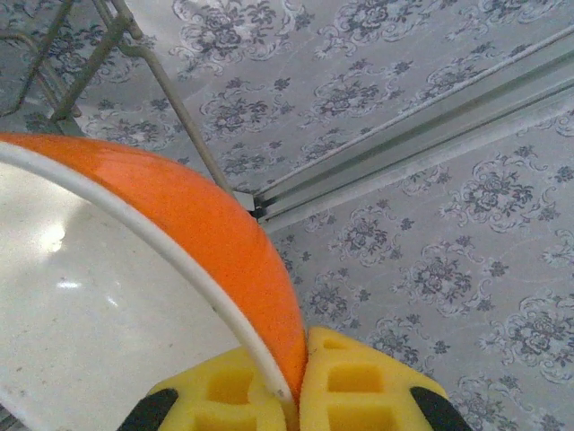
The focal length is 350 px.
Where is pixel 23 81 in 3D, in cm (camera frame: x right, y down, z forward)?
(-15.0, -7.6, 19.7)

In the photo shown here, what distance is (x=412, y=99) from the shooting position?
0.953 feet

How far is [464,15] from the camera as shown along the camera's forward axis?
0.691ft

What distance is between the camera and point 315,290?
40.7 cm

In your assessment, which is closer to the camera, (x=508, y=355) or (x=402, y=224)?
(x=508, y=355)

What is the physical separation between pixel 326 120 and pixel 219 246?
0.851 feet

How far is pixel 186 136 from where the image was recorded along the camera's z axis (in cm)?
28.9

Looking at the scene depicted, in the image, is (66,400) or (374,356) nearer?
(374,356)

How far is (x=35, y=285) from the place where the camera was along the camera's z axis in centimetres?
11.3

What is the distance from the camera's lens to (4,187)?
88mm

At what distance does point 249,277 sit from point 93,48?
0.189 m

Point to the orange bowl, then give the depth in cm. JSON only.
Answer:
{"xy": [206, 233], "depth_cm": 6.2}

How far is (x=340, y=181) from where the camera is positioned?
1.196 feet

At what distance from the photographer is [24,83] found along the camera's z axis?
19.3 cm

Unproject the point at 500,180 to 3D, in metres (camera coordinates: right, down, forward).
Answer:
(0.176, -0.030, 0.288)

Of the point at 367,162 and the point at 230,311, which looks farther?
the point at 367,162

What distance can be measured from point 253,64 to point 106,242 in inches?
6.10

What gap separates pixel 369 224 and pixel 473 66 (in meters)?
0.170
